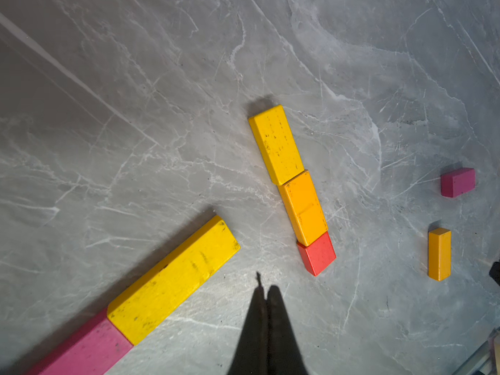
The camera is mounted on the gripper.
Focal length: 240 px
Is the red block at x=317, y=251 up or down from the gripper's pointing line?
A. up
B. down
B
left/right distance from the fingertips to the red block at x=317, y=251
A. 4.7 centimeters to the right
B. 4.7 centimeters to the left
A
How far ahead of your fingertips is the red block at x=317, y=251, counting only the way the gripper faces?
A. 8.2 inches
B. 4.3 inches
B
